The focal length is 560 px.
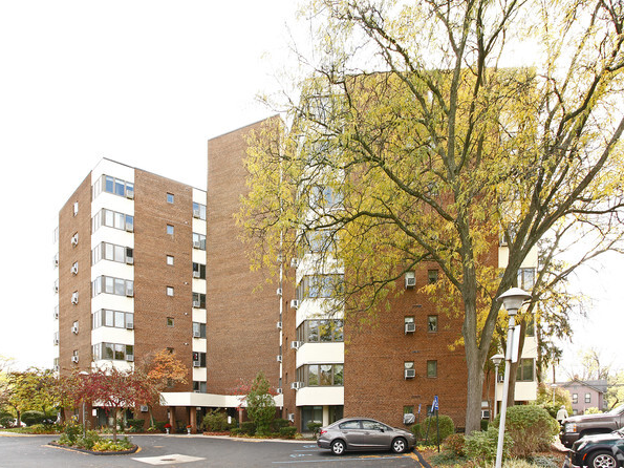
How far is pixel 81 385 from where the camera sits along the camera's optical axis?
26.7 meters

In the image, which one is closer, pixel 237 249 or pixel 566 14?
pixel 566 14

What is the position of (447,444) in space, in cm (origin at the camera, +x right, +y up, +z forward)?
(424, -659, 1754)

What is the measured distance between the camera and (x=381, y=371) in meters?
29.6

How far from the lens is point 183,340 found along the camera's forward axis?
4525 centimetres

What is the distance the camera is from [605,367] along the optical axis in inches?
2575

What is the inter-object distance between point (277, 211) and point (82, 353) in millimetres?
33691

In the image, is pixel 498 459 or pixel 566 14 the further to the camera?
pixel 566 14

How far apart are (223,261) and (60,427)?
1679 centimetres

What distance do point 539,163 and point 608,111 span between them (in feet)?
10.1

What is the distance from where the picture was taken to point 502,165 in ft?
47.5

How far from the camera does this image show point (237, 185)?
146ft

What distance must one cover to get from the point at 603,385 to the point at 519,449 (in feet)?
202

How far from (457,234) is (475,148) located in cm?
309

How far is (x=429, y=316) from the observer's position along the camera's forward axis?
2997 centimetres

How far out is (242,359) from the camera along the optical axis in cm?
4185

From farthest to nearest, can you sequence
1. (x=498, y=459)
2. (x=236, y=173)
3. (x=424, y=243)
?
(x=236, y=173) → (x=424, y=243) → (x=498, y=459)

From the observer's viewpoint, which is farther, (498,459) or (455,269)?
(455,269)

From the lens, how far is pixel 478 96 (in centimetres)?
1631

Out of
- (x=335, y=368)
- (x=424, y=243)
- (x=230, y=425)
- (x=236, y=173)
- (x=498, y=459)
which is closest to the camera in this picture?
(x=498, y=459)

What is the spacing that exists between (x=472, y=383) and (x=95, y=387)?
1818cm

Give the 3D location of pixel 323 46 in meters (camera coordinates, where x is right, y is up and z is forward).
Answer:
(0.33, 5.44, 16.18)

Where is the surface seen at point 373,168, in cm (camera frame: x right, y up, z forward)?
(183, 194, 1651)
